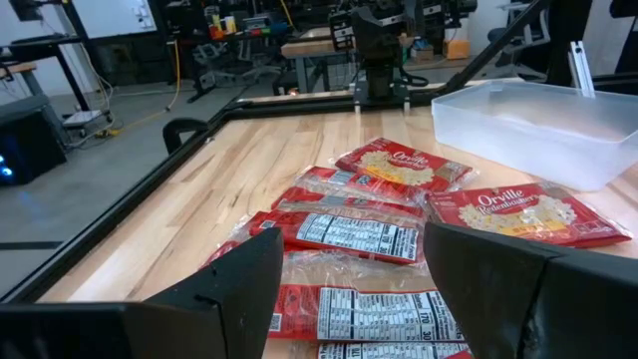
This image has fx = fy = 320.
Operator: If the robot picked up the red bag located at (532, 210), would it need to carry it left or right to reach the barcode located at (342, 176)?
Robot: left
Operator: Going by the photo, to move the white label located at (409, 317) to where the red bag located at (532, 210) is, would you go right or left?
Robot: right
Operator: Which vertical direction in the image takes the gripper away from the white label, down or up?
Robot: up
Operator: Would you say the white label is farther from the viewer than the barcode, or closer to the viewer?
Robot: closer
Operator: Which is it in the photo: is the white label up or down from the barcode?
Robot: down
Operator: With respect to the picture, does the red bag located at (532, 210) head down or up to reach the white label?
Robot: down
